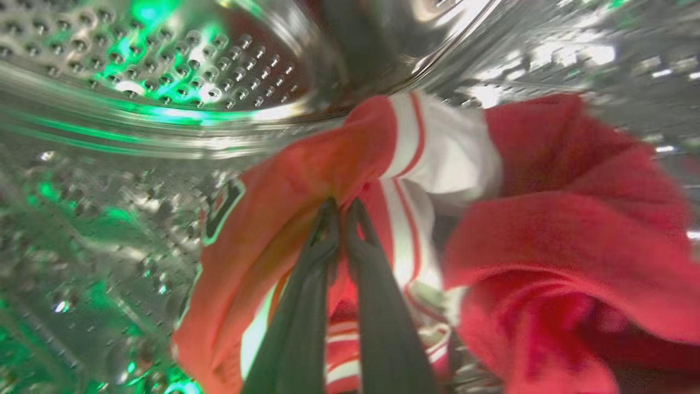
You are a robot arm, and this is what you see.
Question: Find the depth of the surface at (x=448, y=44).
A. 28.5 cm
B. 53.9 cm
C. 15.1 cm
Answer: A

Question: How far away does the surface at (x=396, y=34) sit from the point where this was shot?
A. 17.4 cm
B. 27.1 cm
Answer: B

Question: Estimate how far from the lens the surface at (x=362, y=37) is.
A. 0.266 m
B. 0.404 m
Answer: A

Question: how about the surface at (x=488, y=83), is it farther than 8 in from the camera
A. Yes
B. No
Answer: A

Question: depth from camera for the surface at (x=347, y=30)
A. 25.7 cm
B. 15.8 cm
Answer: A

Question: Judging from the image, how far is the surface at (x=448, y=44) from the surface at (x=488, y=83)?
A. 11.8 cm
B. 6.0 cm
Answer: B

